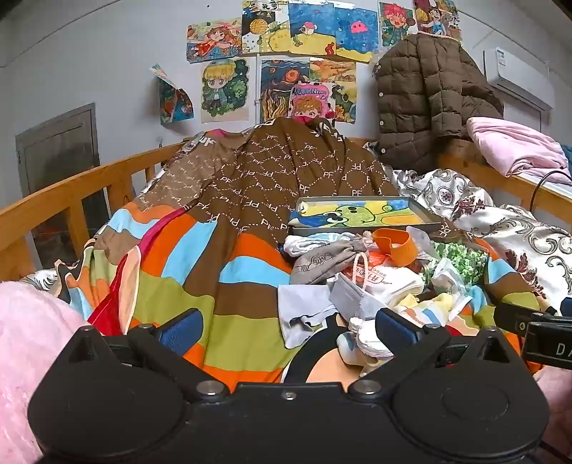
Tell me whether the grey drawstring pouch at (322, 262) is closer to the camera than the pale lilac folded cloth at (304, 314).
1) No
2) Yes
1
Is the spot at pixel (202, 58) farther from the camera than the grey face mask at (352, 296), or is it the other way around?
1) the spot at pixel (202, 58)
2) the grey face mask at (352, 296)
1
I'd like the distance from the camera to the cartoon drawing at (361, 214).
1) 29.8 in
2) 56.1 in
1
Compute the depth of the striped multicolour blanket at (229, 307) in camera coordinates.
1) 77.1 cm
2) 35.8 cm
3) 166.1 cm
2
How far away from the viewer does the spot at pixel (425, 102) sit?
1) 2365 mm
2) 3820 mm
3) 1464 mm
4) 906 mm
4
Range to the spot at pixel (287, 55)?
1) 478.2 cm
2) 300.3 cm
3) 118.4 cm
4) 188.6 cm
3
